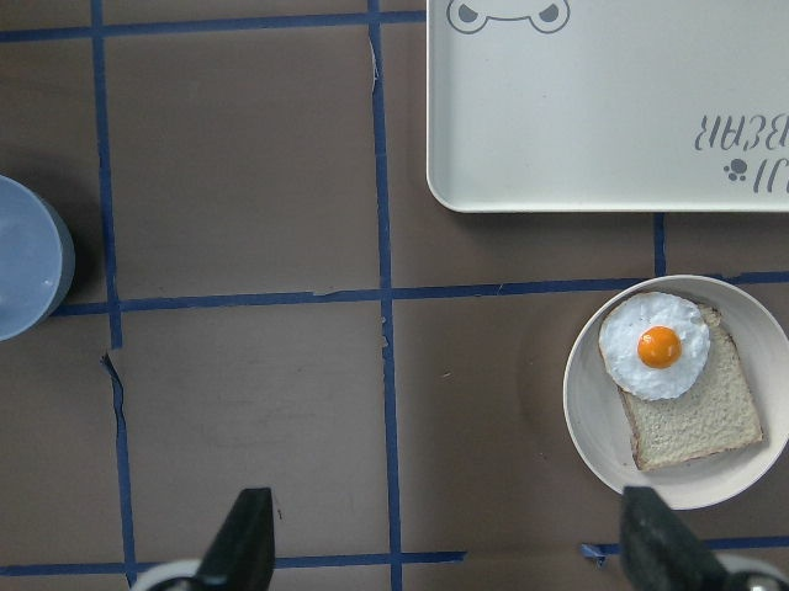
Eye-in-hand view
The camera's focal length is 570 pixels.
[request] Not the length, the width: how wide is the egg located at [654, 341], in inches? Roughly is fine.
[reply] 4 inches
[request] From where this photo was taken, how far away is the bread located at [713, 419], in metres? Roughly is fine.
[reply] 0.48 metres
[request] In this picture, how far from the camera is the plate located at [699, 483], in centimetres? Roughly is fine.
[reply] 49 centimetres
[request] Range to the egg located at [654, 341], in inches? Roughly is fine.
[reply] 18 inches
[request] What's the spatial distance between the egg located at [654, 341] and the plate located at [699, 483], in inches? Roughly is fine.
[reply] 5 inches
